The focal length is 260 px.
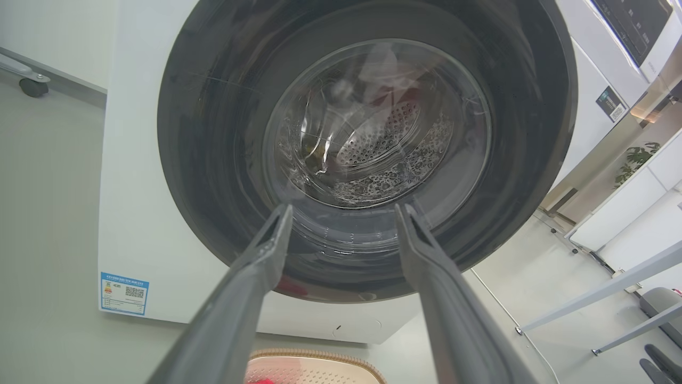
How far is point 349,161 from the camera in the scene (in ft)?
1.22

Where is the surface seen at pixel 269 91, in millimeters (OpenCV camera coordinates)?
(-75, -118, 271)

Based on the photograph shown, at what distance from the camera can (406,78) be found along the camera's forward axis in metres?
0.30

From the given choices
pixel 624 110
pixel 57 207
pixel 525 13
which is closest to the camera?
pixel 525 13

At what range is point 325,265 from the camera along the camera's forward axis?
15.75 inches

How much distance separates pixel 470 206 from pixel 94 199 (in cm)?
81.5

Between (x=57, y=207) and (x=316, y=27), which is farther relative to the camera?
(x=57, y=207)

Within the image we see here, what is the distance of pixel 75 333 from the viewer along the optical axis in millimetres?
411

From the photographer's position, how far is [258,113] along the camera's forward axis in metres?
0.28

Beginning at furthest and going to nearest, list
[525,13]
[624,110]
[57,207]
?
1. [57,207]
2. [624,110]
3. [525,13]

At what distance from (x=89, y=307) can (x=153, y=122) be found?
422 millimetres

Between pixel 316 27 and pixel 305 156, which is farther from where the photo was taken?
pixel 305 156

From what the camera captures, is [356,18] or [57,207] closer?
[356,18]

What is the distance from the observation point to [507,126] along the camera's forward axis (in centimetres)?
31.0

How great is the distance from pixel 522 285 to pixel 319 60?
1.71m

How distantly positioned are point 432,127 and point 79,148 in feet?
3.00

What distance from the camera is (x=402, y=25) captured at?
0.24m

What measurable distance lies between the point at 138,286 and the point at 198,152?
0.29 m

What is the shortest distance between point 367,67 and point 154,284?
1.464 feet

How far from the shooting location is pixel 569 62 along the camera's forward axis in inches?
9.68

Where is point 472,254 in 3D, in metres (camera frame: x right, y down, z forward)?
(0.216, 0.083, 0.428)

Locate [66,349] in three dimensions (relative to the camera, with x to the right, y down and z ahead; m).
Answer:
(-0.444, 0.235, 0.389)

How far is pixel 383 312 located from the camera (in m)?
0.55
